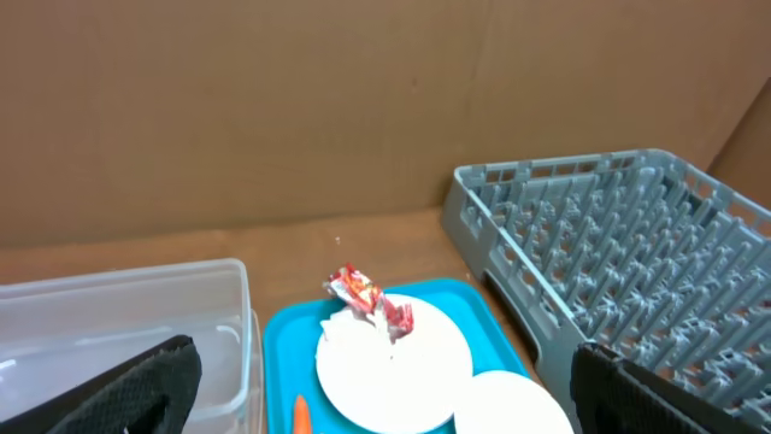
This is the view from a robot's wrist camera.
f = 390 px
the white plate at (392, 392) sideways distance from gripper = right 0.6 cm
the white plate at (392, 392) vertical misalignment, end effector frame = down 30.5 cm
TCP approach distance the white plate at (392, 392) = 24.4 cm
